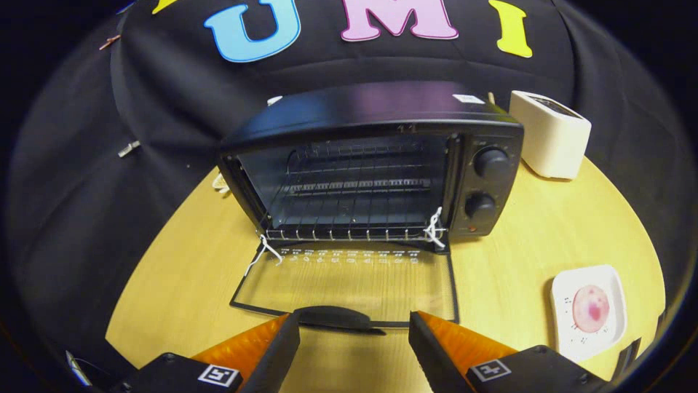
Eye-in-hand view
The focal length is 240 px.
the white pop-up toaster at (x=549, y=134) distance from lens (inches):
12.3
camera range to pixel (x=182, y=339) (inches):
9.6
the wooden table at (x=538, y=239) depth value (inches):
10.8
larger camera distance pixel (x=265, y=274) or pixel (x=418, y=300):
pixel (x=265, y=274)
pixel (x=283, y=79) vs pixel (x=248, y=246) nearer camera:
pixel (x=248, y=246)
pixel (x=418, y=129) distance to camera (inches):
7.7
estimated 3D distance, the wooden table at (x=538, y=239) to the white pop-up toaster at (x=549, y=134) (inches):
9.1
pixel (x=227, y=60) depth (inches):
23.6
